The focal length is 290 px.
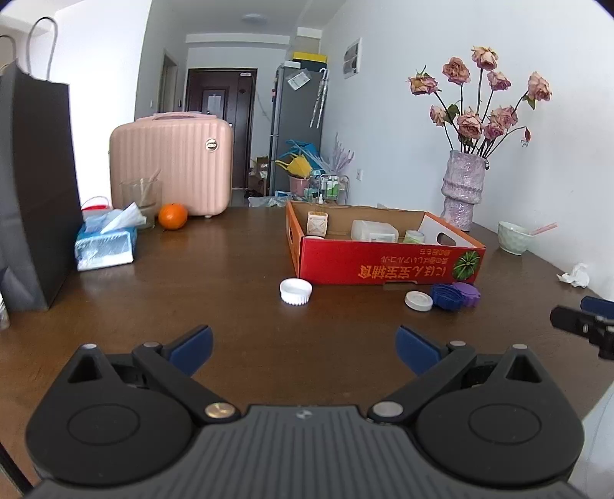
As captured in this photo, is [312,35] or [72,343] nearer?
[72,343]

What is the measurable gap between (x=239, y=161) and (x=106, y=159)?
2.600 metres

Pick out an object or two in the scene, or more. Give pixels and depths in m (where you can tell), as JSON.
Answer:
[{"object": "black paper bag", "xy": [35, 192]}, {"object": "purple cap", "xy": [466, 294], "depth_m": 0.381}, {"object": "glass", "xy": [142, 200]}, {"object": "blue cap", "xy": [447, 296], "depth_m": 0.368}, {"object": "flat white lid", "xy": [419, 300], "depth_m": 0.368}, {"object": "tissue pack", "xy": [106, 246], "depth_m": 0.373}]

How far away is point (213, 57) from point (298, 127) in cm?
243.6

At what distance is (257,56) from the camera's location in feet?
12.651

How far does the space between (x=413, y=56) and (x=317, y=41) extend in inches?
99.09

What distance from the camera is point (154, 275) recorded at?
38.3cm

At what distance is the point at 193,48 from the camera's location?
353.2cm

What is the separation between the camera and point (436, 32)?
3.292 ft

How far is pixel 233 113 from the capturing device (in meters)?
4.221

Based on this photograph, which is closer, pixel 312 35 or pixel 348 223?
pixel 348 223

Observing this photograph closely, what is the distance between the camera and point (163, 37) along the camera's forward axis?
230.3 cm

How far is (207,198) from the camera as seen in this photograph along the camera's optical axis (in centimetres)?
62.4

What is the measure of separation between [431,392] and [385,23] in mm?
2239

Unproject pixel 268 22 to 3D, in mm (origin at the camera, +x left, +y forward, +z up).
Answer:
(508, 2958, 3245)

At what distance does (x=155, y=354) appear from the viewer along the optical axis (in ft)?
0.274

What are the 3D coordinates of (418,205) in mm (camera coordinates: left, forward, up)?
(-580, 1387, 263)

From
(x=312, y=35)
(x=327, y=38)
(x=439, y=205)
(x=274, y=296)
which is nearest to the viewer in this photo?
(x=274, y=296)
